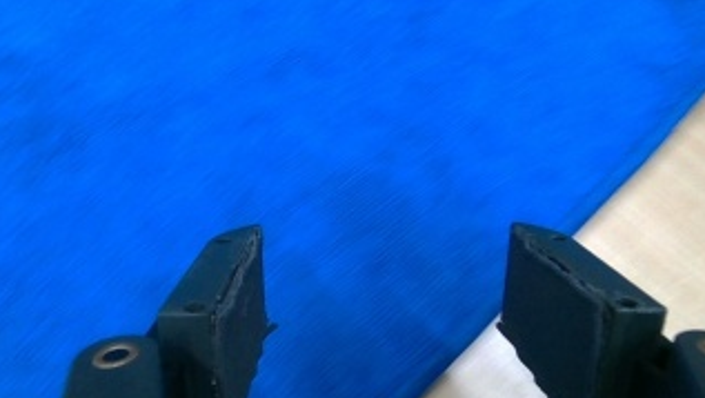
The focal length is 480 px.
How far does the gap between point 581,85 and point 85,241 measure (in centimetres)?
17.1

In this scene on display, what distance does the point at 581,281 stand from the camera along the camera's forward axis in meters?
0.075

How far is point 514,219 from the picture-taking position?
148mm

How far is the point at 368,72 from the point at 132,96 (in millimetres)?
80

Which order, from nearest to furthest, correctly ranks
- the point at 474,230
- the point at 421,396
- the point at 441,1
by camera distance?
the point at 421,396, the point at 474,230, the point at 441,1

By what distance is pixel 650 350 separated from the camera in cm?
6.8

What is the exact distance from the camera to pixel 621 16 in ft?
0.639

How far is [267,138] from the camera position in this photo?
15.5 cm

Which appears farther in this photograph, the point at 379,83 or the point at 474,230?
the point at 379,83

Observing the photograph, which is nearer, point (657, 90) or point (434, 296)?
point (434, 296)

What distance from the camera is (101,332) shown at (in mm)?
122

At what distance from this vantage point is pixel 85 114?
15.4 centimetres

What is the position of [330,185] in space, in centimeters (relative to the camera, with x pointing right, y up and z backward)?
(-0.7, 0.4, -14.9)

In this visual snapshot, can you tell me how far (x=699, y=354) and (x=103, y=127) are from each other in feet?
0.523

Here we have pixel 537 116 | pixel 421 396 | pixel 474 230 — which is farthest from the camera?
pixel 537 116

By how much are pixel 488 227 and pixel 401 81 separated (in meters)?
0.060

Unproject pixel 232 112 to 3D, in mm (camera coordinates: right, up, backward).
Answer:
(-39, 28, -159)

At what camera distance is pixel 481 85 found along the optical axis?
172 millimetres

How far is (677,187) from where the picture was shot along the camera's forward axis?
15.9 cm

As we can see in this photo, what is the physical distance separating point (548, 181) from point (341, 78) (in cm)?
7.7

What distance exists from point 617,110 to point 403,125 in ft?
0.252

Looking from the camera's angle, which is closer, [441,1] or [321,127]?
[321,127]

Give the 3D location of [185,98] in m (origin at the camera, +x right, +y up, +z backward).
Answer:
(-0.055, 0.033, -0.160)
